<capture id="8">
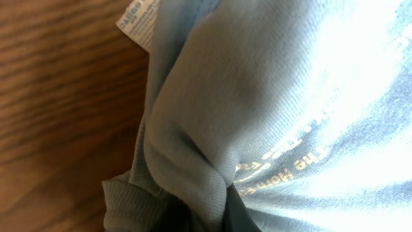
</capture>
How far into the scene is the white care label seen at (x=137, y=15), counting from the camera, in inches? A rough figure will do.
3
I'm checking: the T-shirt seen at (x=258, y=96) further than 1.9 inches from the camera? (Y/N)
Y
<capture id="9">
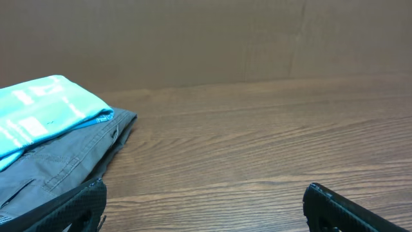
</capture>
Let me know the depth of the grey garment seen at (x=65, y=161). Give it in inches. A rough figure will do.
10
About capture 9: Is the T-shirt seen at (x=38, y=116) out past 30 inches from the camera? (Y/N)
N
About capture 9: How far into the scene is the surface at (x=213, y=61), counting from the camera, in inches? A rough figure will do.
23
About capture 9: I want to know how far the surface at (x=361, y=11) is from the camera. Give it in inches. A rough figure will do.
23
